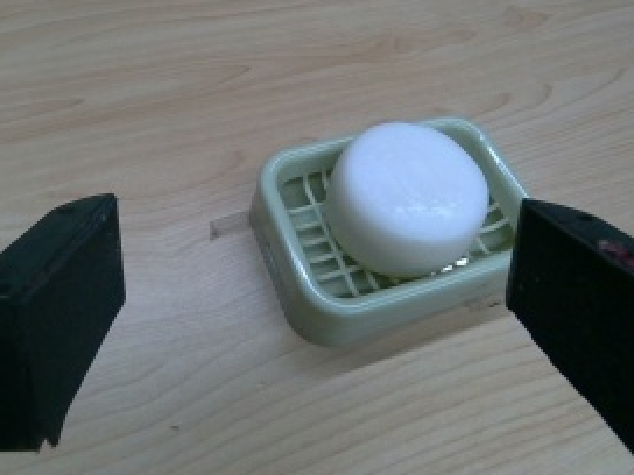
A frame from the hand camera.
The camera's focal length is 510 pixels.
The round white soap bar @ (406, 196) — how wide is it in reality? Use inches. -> Approx. 2.5 inches
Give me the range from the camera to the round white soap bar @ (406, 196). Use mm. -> Approx. 202 millimeters
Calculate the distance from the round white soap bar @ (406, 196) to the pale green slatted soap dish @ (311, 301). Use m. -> Approx. 0.056 meters
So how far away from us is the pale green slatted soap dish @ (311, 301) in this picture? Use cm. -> Approx. 19.9 centimeters
